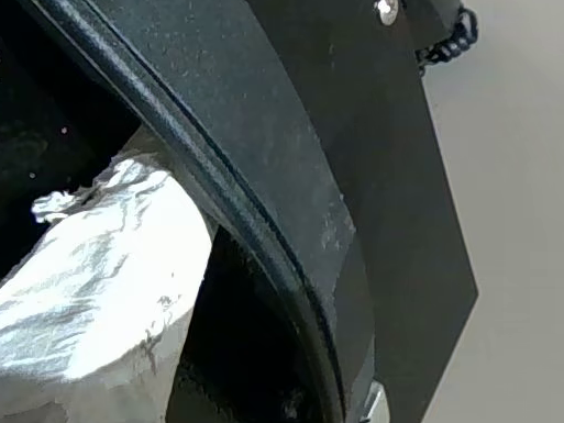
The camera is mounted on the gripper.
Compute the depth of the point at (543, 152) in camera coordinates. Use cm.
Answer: 39.4cm.
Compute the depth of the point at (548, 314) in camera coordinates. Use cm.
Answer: 37.3cm.
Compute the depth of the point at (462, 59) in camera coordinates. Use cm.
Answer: 45.5cm.
